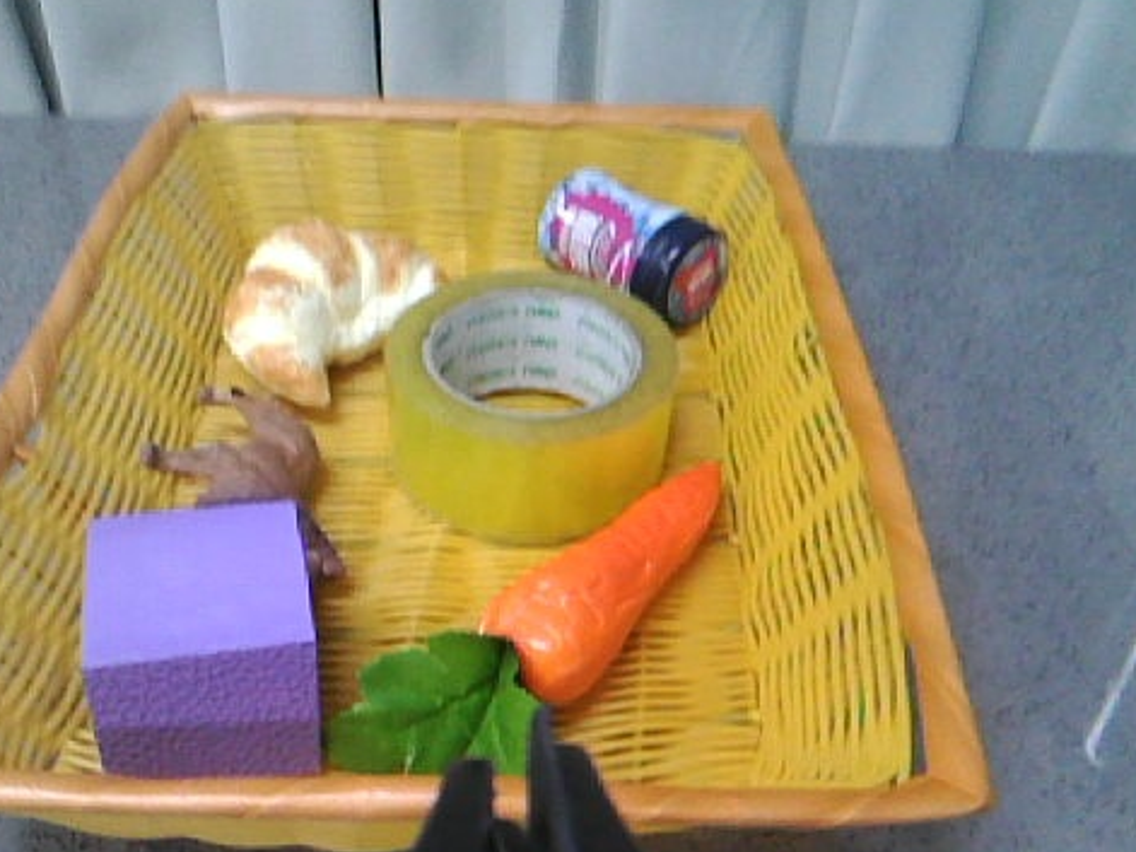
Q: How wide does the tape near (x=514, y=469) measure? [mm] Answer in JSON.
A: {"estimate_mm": 102}
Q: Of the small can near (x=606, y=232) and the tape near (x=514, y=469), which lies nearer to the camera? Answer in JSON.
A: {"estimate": "tape"}
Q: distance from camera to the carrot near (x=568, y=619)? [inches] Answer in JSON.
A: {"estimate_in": 14.0}
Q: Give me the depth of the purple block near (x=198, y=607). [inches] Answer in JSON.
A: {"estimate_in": 12.6}
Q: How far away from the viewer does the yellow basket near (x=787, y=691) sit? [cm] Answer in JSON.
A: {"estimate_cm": 36.6}
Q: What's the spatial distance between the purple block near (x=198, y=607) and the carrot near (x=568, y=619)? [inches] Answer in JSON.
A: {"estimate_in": 4.2}
